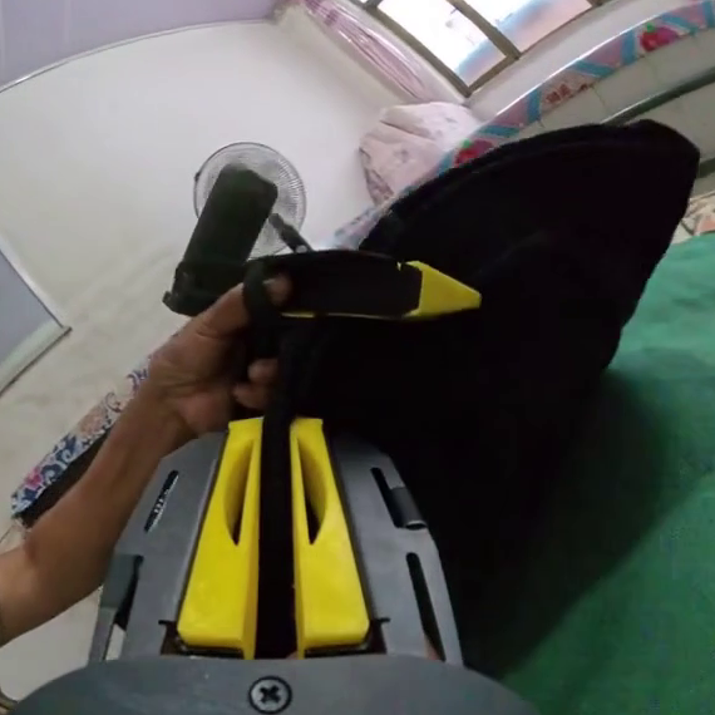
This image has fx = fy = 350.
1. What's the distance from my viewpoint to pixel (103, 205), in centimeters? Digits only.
149.2
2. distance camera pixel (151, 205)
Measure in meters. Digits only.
1.636
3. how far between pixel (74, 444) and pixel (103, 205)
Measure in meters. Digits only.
1.270
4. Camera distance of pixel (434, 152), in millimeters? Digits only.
2171
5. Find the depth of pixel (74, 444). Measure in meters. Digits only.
1.107
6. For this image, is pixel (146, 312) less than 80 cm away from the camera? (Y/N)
N
